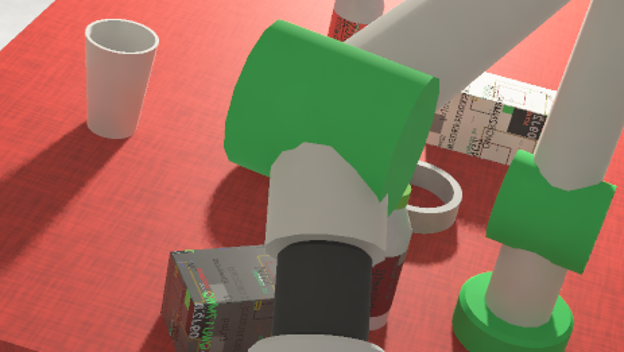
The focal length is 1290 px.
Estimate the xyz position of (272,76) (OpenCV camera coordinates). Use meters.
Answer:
(-0.018, -0.048, 0.623)

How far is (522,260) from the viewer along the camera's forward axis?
3.386ft

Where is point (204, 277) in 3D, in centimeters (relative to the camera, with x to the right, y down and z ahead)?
(-8.2, 7.7, 99.3)

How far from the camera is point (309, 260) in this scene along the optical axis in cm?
60.4

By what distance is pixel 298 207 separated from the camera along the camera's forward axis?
23.97 inches

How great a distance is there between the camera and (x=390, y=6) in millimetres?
1621

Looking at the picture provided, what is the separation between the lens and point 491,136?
1335 mm

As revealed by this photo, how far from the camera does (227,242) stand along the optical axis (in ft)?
3.755

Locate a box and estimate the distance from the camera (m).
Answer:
(492,119), 1.324 m

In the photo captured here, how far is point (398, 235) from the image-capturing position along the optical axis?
102.9 centimetres

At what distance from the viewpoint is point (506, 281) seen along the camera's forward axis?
41.32 inches
